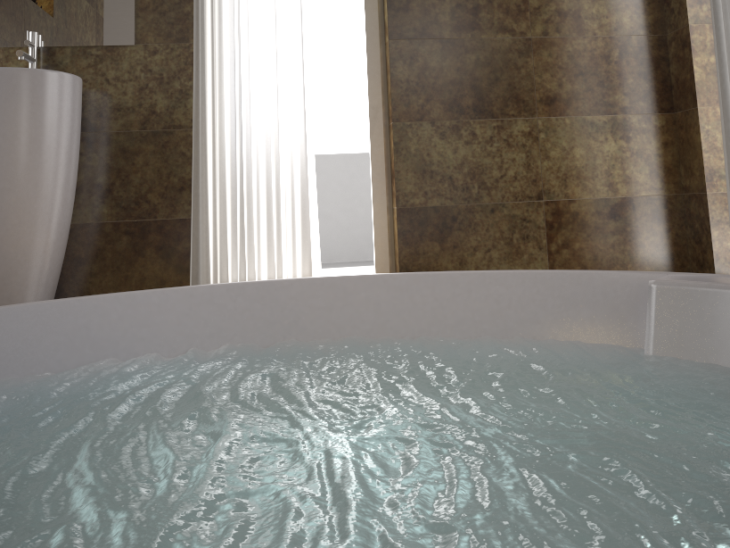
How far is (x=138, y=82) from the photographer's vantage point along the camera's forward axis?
10.2 ft

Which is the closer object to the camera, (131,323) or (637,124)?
(131,323)

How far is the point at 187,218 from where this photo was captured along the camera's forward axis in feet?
10.4

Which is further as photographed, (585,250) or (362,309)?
(585,250)

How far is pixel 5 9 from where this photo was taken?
3.02 metres

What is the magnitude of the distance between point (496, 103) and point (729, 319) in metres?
2.06

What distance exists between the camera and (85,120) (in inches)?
122

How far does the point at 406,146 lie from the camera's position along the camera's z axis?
321 centimetres

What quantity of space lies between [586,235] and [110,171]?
199cm

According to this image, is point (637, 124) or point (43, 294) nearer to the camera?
point (43, 294)

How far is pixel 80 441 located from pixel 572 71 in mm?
2716

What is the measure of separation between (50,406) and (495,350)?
792mm

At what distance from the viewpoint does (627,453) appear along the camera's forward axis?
93cm

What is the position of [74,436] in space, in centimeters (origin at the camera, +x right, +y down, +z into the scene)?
(-39, 21, 113)

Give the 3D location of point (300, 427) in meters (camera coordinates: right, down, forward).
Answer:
(-0.08, 0.20, 1.10)

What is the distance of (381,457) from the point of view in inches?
38.4

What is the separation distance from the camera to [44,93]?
270 centimetres

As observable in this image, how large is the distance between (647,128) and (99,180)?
232 cm

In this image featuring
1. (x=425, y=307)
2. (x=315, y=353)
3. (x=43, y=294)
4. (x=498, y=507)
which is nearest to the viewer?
(x=498, y=507)

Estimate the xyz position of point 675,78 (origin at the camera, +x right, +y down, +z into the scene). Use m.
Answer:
(1.37, -0.84, 3.26)

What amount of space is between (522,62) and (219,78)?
1.30m

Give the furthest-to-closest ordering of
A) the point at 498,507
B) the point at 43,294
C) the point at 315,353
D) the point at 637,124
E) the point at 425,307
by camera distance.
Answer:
1. the point at 637,124
2. the point at 43,294
3. the point at 425,307
4. the point at 315,353
5. the point at 498,507

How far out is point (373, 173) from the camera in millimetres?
3313
